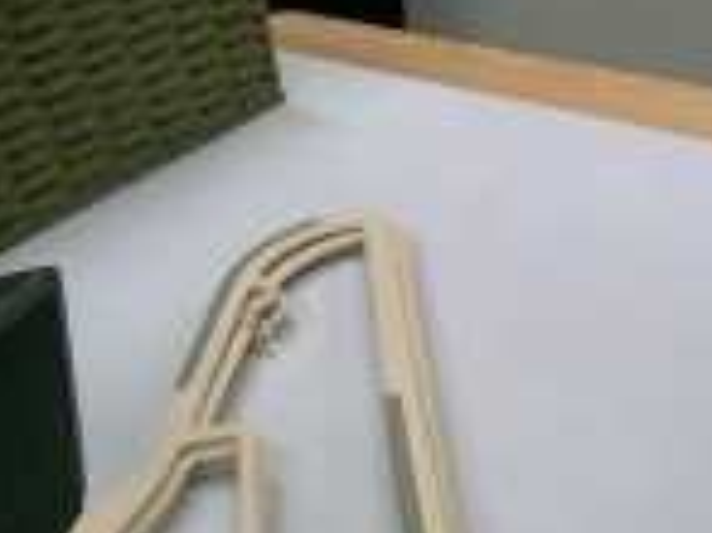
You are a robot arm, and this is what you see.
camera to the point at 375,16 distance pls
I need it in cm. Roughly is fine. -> It's 181 cm away.
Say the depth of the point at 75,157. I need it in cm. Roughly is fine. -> 53 cm.
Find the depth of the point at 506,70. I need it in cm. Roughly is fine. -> It's roughly 66 cm from the lens.
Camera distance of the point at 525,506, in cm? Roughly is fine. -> Close to 33 cm.
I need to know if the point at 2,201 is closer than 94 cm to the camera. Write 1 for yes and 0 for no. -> 1
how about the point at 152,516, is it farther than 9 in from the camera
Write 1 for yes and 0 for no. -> 1
